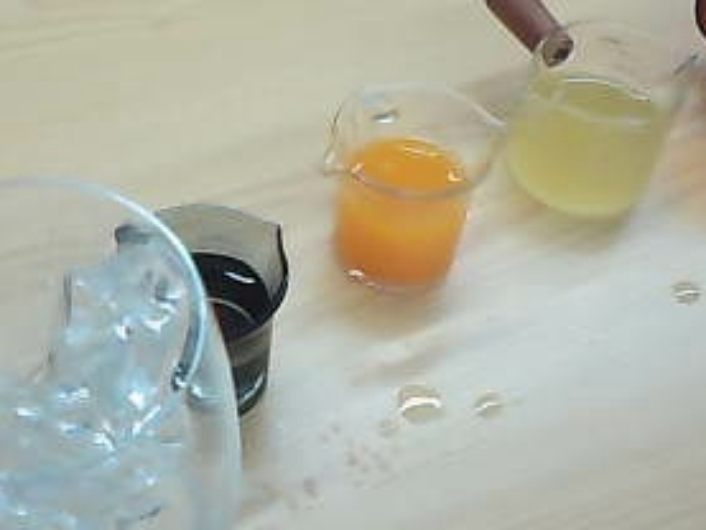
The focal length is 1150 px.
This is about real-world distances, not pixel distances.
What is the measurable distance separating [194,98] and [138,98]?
0.025 meters

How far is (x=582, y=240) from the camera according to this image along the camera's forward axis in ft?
1.595

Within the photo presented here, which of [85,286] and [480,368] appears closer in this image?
[85,286]

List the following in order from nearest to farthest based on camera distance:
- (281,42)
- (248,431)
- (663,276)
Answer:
1. (248,431)
2. (663,276)
3. (281,42)

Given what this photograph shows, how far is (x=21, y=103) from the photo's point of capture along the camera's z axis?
507 mm

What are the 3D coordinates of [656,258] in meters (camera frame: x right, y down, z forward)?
(0.121, -0.003, 0.484)

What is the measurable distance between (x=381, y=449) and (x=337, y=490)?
0.023 m

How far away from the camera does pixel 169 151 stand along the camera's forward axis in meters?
0.497

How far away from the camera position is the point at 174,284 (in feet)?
0.704

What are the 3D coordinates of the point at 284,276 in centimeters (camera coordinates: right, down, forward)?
(-2.3, 0.4, 38.9)

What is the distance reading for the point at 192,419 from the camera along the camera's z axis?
213 millimetres

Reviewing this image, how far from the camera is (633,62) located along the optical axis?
50.1cm

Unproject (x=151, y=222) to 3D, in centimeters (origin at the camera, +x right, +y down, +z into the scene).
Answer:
(-3.8, -0.8, 21.5)

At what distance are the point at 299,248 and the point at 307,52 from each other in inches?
4.68

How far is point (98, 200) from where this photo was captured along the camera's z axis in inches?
8.54

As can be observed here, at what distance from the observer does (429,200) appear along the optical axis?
420mm

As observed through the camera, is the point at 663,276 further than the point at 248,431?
Yes

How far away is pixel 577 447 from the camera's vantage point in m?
0.424

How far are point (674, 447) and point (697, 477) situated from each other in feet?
0.044

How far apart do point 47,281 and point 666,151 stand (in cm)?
35.9

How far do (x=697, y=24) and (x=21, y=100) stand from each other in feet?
1.000

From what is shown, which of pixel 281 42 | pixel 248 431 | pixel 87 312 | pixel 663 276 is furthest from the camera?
pixel 281 42
